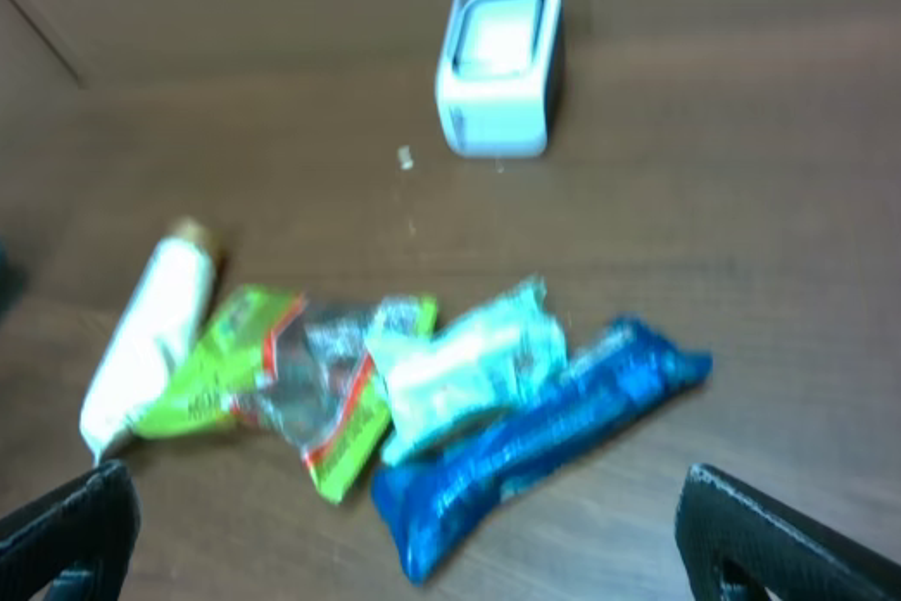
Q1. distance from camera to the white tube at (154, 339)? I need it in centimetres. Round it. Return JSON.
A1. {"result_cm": 43}

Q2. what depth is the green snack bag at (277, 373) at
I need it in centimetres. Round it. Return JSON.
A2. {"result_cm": 39}

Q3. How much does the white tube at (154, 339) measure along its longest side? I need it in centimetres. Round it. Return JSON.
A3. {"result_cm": 20}

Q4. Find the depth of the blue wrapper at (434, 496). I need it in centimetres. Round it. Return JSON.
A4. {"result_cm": 28}

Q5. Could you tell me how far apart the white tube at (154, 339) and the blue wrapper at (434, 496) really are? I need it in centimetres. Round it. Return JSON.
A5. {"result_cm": 26}

